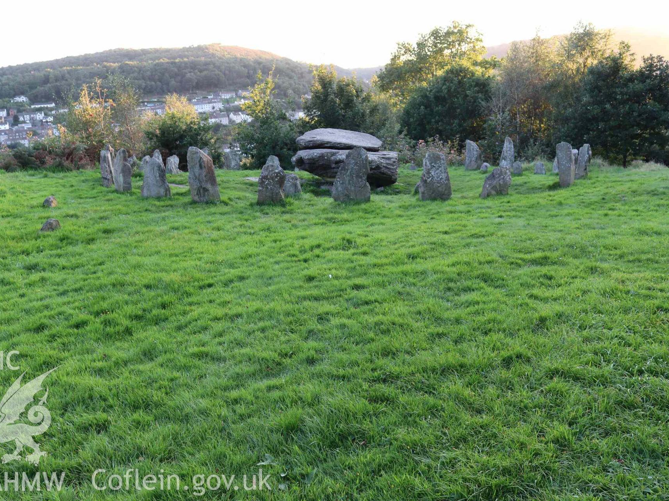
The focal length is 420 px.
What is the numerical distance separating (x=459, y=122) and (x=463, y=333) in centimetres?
3186

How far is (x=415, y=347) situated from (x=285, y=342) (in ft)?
5.18

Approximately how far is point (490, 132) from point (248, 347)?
30.2m

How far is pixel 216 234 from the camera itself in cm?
1058

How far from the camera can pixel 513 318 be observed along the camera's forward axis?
5339 mm

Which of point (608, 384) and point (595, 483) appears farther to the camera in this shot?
point (608, 384)

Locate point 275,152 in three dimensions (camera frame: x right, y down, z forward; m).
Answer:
(-3.61, -5.98, 25.64)

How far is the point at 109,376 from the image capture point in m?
4.68

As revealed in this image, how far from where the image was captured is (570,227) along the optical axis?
32.8 feet

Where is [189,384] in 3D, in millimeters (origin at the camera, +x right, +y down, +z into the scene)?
(-1552, 1439, 4461)

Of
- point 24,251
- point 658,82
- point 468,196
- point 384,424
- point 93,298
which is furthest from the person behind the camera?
point 658,82

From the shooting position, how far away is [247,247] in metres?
9.46

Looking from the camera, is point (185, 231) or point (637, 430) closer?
point (637, 430)

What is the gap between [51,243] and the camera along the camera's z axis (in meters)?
9.78

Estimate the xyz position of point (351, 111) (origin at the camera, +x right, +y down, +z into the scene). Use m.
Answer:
(1.14, -9.57, 28.91)

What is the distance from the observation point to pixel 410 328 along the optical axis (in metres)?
5.27

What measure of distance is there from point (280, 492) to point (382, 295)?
3.61 metres

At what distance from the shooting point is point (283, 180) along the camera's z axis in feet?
45.6

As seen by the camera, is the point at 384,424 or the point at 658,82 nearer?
the point at 384,424

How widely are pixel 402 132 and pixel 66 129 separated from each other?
2375 cm

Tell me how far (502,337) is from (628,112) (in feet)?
86.5

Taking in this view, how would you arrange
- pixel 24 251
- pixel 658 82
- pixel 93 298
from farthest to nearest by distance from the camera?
pixel 658 82 → pixel 24 251 → pixel 93 298

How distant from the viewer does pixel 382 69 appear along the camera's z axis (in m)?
52.5
